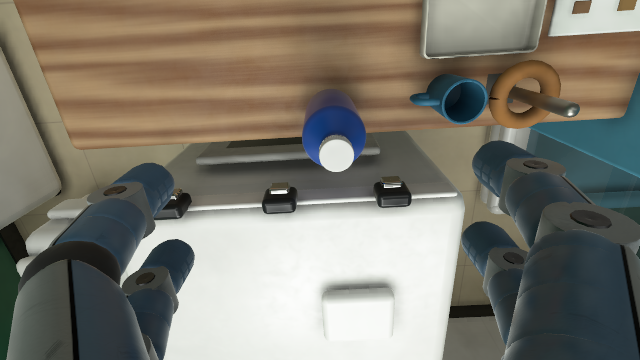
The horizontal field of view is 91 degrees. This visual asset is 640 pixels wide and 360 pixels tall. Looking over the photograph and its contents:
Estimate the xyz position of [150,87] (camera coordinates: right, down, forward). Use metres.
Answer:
(-0.297, -0.162, 0.555)

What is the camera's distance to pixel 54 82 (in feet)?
1.809

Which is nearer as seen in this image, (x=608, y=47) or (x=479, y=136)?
(x=608, y=47)

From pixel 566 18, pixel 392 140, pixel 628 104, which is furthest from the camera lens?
pixel 392 140

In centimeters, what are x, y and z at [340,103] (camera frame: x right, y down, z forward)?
(2.8, -10.6, 43.8)

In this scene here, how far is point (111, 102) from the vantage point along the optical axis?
566mm

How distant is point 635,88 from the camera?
1.823ft

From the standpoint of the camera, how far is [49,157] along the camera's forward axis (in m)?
1.404

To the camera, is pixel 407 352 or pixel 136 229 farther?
pixel 407 352

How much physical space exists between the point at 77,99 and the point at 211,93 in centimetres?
24.0

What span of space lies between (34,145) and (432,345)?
165.9 centimetres

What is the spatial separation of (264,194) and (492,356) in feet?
5.216

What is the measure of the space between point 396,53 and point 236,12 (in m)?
0.269

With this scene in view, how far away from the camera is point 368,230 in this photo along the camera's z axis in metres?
0.599

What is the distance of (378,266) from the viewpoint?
2.082 ft

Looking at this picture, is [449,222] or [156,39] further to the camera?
[449,222]

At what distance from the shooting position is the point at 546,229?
72 millimetres

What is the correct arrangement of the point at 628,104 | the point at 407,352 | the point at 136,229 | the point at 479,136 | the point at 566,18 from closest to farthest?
the point at 136,229
the point at 566,18
the point at 628,104
the point at 407,352
the point at 479,136

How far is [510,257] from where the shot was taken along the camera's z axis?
116mm

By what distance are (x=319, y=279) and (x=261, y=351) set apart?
0.255 m

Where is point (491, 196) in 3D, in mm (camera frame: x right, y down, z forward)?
(751, 72, 1387)

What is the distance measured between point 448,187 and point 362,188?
158 mm

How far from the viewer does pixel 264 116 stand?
57.7 cm
